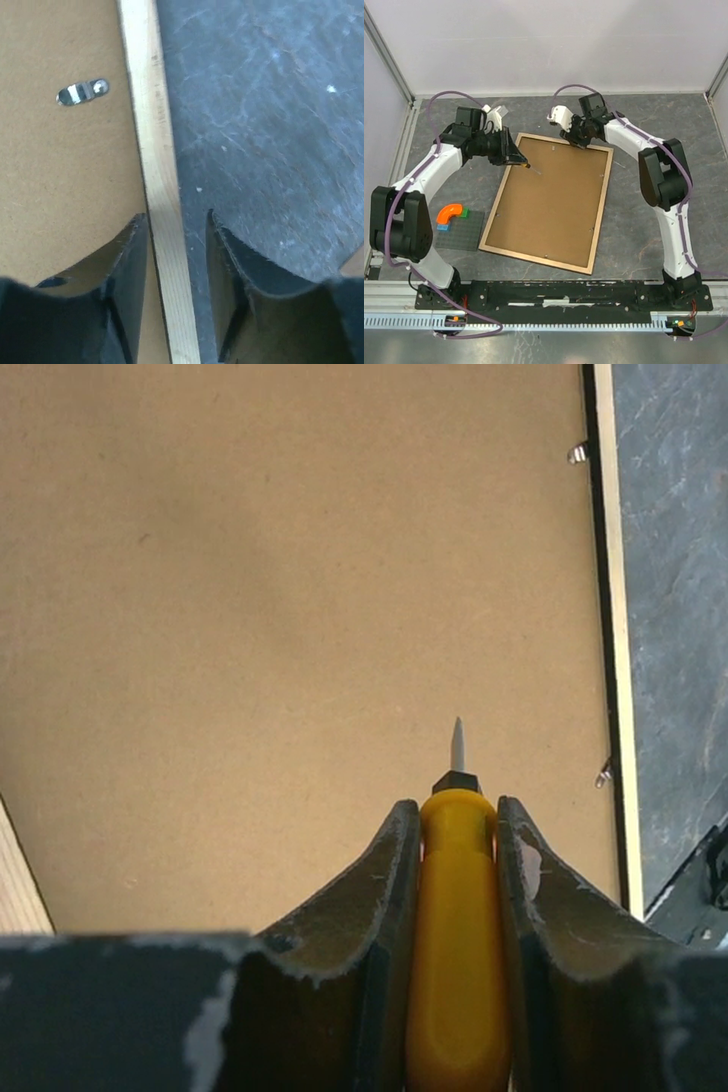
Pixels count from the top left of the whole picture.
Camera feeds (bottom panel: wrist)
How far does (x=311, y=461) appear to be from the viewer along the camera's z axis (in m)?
0.261

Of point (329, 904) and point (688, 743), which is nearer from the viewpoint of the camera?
point (329, 904)

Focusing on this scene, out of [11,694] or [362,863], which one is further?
[11,694]

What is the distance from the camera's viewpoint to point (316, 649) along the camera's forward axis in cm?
27.5

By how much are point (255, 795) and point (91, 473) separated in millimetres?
126

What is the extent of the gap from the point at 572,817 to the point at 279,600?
0.227 metres

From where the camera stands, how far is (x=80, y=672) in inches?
9.16

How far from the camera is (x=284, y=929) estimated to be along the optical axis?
8.1 cm

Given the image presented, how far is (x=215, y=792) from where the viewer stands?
0.263 m

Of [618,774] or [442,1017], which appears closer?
[442,1017]

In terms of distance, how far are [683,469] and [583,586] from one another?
0.146 m

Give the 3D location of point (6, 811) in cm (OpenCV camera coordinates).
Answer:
(-11.2, 2.6, 22.7)

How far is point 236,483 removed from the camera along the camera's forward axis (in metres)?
0.248

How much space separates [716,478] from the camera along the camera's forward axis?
1.458 ft

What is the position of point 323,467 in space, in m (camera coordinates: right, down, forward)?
(-0.015, -0.103, 0.264)

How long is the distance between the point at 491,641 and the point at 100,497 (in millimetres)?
181

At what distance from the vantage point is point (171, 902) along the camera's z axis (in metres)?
0.262
